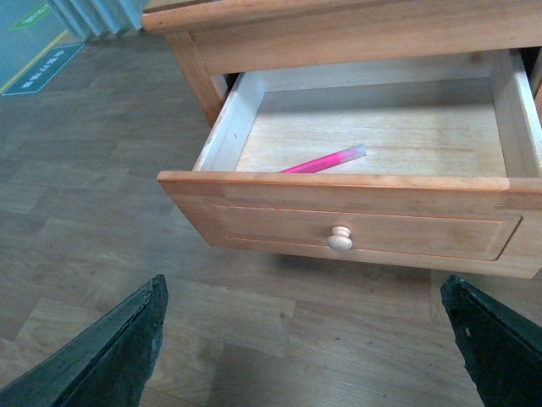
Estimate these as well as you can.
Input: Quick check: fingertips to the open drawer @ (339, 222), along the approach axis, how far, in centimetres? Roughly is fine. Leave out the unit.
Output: 20
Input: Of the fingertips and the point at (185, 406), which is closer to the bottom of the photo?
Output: the point at (185, 406)
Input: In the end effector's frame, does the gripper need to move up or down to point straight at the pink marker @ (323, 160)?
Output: down
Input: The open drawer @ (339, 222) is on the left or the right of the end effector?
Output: right
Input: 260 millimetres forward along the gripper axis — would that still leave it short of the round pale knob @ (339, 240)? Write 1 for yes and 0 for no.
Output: 0
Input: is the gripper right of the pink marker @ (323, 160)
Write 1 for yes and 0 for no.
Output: 0
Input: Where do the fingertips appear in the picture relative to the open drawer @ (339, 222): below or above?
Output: below
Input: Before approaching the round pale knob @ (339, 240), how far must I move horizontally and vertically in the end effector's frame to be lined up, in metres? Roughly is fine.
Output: right: 0.06, then down: 0.12
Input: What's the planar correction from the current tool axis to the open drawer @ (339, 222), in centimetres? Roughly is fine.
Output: right: 6, then down: 11
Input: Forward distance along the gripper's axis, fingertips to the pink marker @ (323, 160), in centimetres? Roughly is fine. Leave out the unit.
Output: 33
